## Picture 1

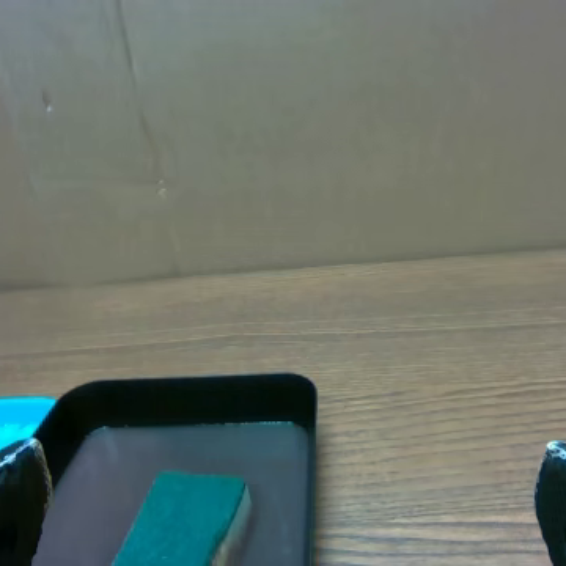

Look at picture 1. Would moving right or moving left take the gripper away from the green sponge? Right
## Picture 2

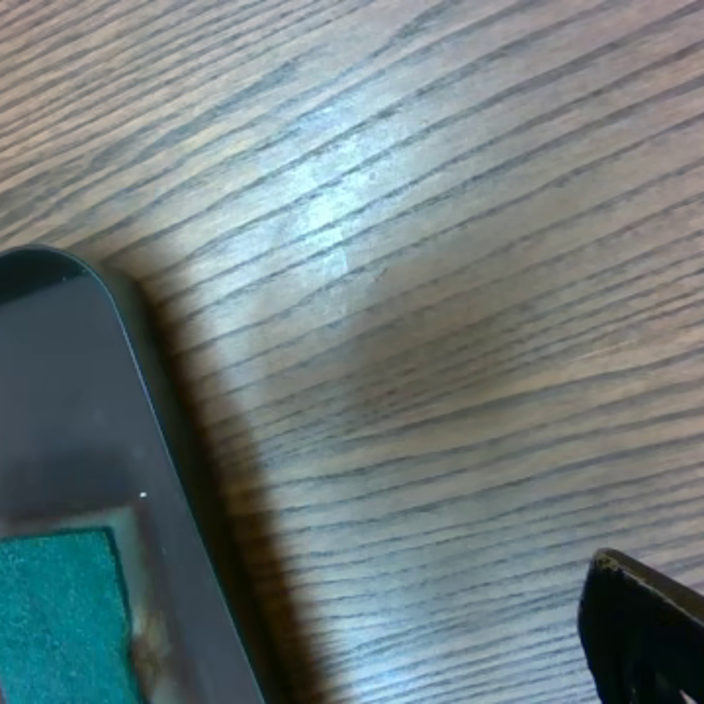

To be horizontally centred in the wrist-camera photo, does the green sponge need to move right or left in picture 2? Right
